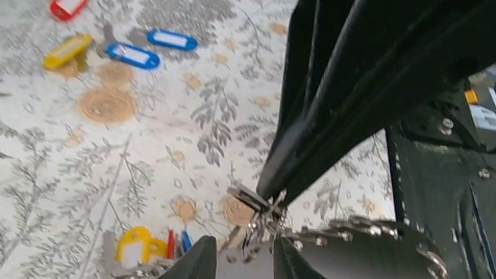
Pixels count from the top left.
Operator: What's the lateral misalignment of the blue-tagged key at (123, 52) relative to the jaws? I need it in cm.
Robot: The sideways correction needed to align the end effector with the blue-tagged key at (123, 52) is 11.0 centimetres to the left.
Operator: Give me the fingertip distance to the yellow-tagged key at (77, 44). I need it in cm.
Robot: The Euclidean distance from the gripper fingertips to the yellow-tagged key at (77, 44) is 28.0 centimetres.
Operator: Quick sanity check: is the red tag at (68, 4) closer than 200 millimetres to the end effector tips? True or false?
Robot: false
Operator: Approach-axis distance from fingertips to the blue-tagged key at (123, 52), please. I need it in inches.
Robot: The axial distance from the jaws to the blue-tagged key at (123, 52) is 9.5 inches.
